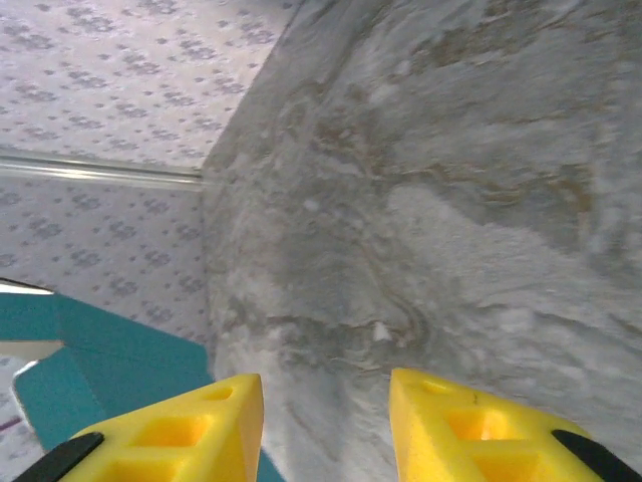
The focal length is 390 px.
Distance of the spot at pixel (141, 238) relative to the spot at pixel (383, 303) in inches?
24.6
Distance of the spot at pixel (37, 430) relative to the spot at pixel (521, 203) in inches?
11.5
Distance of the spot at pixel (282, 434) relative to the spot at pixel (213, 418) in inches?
20.0
